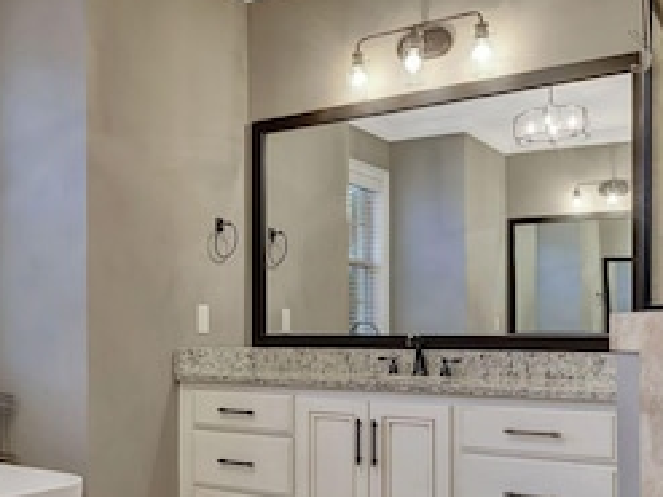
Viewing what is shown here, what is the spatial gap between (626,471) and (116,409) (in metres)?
1.76

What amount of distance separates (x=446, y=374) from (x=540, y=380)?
340 mm

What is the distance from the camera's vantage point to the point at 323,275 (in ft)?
13.1

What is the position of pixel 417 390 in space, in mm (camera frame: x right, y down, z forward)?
(285, 494, 3235)

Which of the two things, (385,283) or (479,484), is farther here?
(385,283)

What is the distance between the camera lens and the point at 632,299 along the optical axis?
3365 mm

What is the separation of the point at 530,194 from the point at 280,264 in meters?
1.10

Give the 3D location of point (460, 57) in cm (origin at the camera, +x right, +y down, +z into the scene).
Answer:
(47, -72, 381)

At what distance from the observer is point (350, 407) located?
3352 mm

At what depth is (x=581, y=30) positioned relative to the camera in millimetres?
3601

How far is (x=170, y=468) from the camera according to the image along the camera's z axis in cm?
365

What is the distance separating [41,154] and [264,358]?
1157mm

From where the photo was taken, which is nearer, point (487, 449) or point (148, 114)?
point (487, 449)

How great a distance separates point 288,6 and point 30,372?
6.48 feet

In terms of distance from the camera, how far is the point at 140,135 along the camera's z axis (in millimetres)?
3595

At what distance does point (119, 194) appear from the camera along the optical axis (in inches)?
136

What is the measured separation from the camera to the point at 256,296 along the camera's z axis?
4153 mm

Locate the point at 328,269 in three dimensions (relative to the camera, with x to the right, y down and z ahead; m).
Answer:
(-0.02, 0.10, 3.97)

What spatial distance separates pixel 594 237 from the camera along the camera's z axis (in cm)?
349

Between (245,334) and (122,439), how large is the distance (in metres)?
0.93
